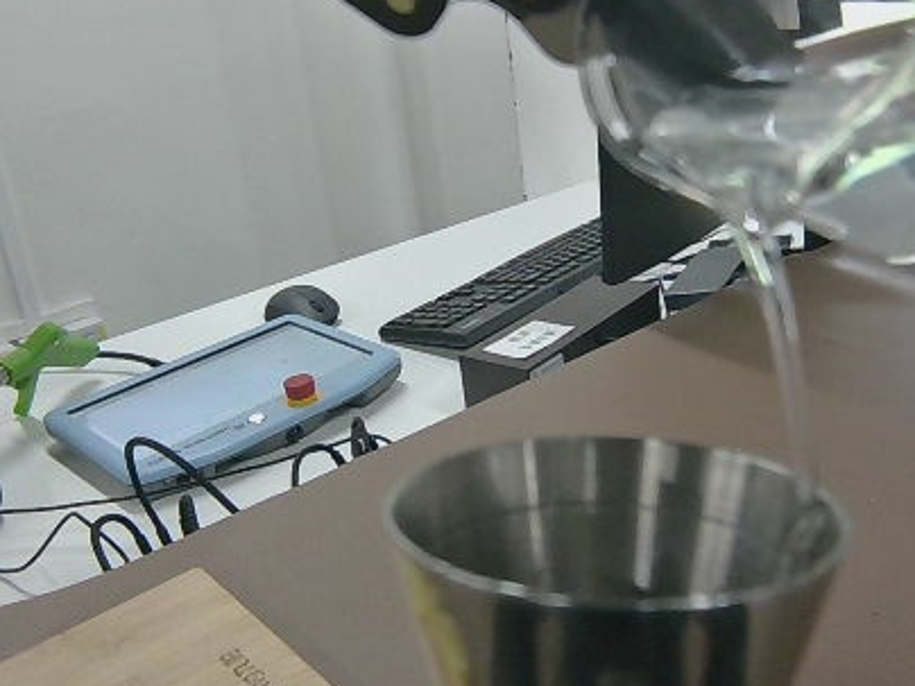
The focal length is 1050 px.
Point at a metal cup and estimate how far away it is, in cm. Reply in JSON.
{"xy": [608, 632], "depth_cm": 8.5}
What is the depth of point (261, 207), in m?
2.785
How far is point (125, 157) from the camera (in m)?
2.529
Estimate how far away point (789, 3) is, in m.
0.125
